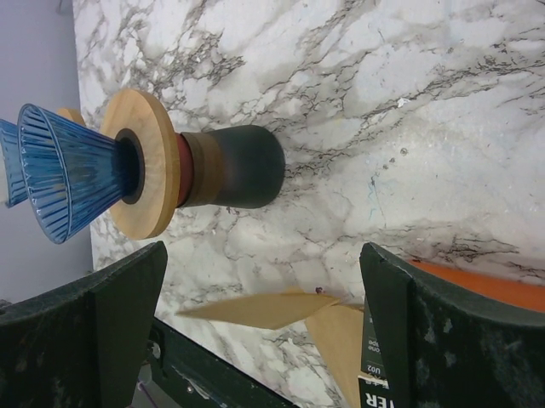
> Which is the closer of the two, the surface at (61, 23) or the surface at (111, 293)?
The surface at (111, 293).
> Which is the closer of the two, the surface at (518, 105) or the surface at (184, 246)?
The surface at (518, 105).
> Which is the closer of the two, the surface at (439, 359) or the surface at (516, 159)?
The surface at (439, 359).
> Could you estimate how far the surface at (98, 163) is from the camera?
221 mm.
